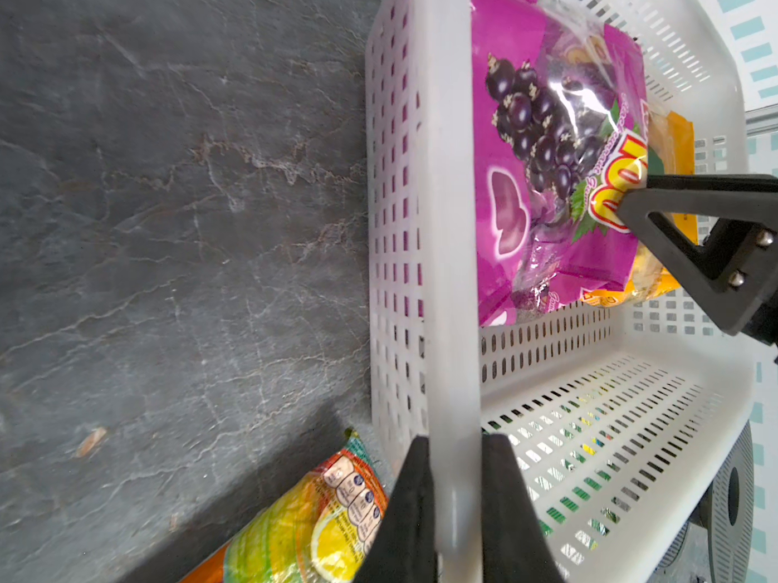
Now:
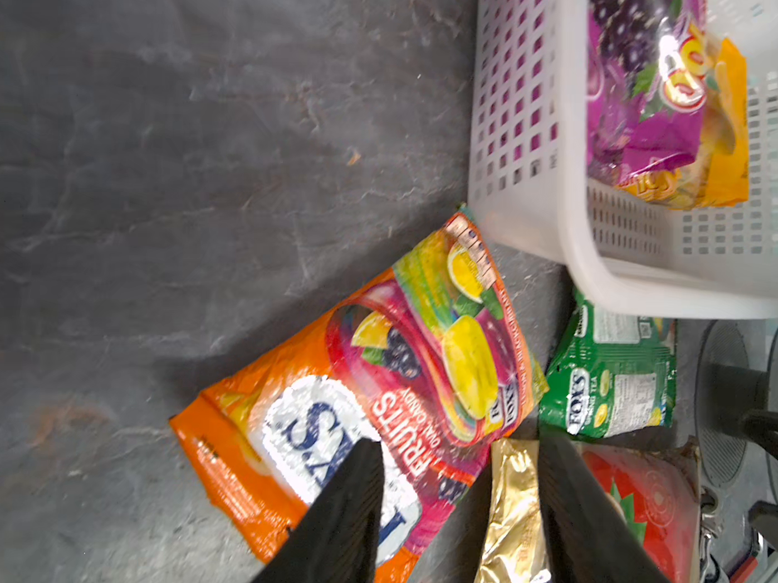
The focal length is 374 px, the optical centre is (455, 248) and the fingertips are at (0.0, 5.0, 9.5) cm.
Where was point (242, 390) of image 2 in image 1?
out of view
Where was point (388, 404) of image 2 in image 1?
out of view
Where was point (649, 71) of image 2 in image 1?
[579, 192]
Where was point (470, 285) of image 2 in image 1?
[341, 566]
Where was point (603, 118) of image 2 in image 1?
[525, 263]
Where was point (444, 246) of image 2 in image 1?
[312, 510]
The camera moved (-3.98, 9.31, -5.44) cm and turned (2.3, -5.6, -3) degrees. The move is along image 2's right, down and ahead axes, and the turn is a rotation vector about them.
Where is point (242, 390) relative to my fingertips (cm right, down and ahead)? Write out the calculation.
Same point in image 1: out of view, so can't triangulate
Depth ≈ 14.6 cm
Right of the camera ≈ -8.3 cm
Down from the camera ≈ 5.2 cm
From the fingertips = (right, down, depth) - fingertips = (-8.3, 5.2, 14.6) - (0.0, 5.0, 9.5) = (-8.3, 0.2, 5.1) cm
Between the fingers? no
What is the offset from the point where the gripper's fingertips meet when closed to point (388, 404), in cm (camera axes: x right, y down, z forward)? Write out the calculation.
Same point in image 1: out of view, so can't triangulate
Depth ≈ 17.2 cm
Right of the camera ≈ -3.1 cm
Down from the camera ≈ 6.7 cm
From the fingertips = (right, down, depth) - fingertips = (-3.1, 6.7, 17.2) - (0.0, 5.0, 9.5) = (-3.1, 1.7, 7.7) cm
Between the fingers? no
